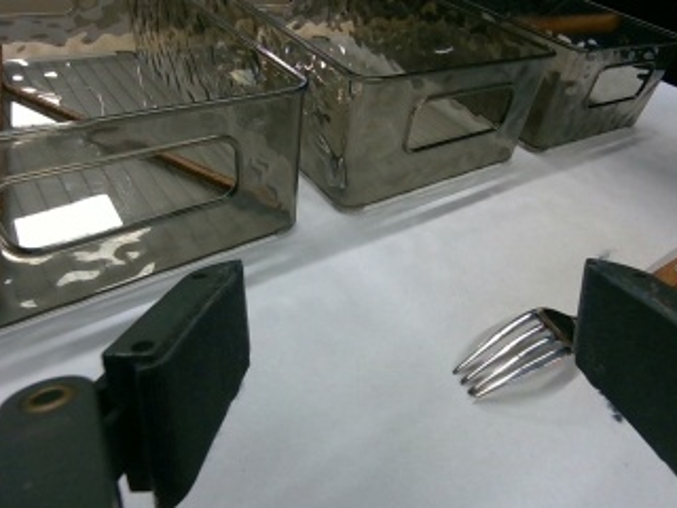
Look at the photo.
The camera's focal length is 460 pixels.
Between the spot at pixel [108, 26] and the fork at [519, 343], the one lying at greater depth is the spot at pixel [108, 26].
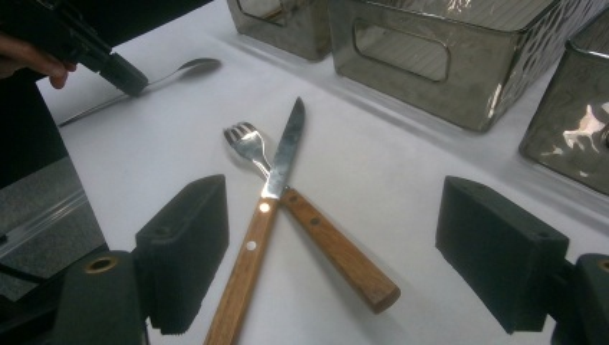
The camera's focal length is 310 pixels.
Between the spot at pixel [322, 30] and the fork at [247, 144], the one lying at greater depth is the spot at pixel [322, 30].
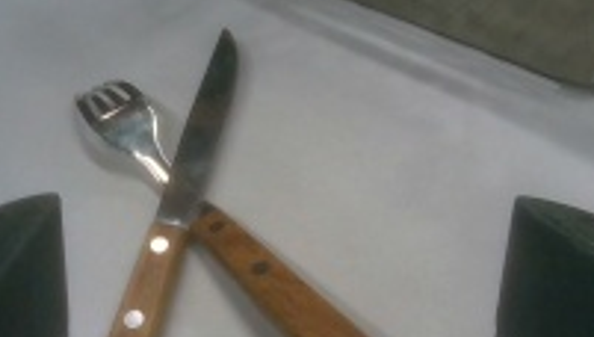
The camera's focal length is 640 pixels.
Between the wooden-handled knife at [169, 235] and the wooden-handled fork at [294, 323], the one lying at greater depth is the wooden-handled knife.
